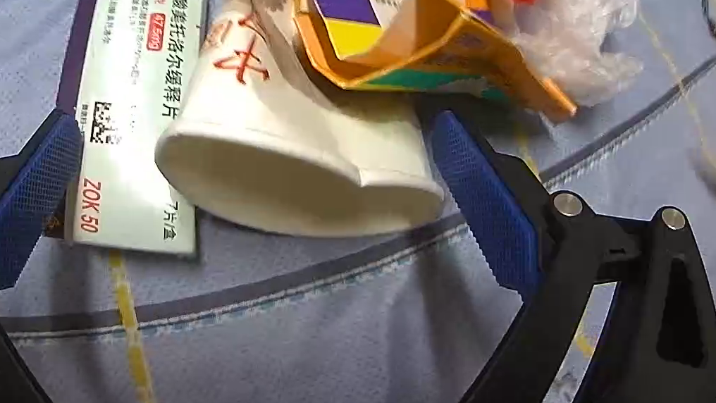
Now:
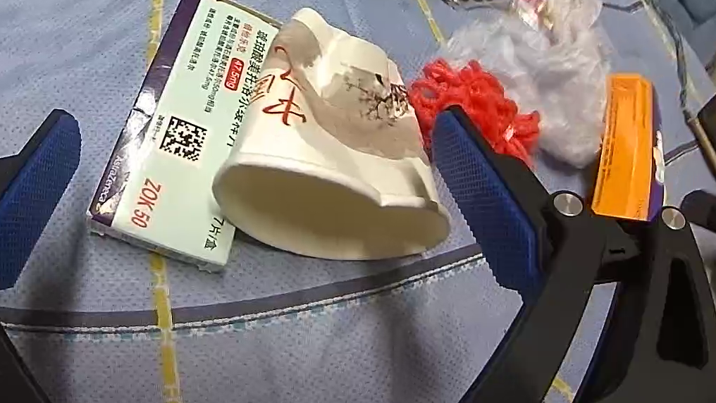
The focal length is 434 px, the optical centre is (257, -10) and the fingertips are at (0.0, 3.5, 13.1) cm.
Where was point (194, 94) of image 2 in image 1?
[115, 63]
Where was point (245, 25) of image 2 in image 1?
out of view
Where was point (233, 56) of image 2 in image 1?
[152, 12]
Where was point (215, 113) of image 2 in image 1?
[142, 82]
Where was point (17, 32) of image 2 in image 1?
out of view
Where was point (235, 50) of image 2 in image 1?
[153, 3]
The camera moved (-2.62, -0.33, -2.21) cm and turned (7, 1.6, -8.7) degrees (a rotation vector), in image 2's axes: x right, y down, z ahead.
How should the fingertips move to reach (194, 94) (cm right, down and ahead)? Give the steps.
Same point in image 1: (115, 63)
Lens distortion: small
With the camera's turn undone = (115, 63) rotated by (-7, -1.6, 8.7) degrees = (84, 95)
Shift in x = 84 - 194 = -110 px
Pixels from centre = 84 - 257 = -173 px
Depth = (focal length · move right - pixels from centre · move ahead) / shift = (434 · (-2.62) - (-173) · (-2.21)) / (-110) = (-1137.08 - 382.33) / (-110) = -1519.41 / (-110) = 13.8 cm
Right of the camera = (x - centre x) · depth / focal length = (194 - 257) · 13.8 / 434 = -2.0 cm
Down from the camera = (y - centre y) · depth / focal length = (94 - (-10)) · 13.8 / 434 = 3.3 cm
From the fingertips = (right, down, depth) - fingertips = (-2.0, 3.3, 13.8) - (0.0, 3.5, 13.1) = (-2.0, -0.2, 0.7) cm
Would closing now pinch that exact spot? maybe
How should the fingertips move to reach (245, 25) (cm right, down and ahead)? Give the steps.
Same point in image 1: out of view, so can't triangulate
Depth ≈ 17.7 cm
Right of the camera = (x - centre x) · depth / focal length = (245 - 257) · 17.7 / 434 = -0.5 cm
Down from the camera = (y - centre y) · depth / focal length = (25 - (-10)) · 17.7 / 434 = 1.4 cm
From the fingertips = (right, down, depth) - fingertips = (-0.5, 1.4, 17.7) - (0.0, 3.5, 13.1) = (-0.5, -2.1, 4.6) cm
Would closing now pinch that exact spot? no
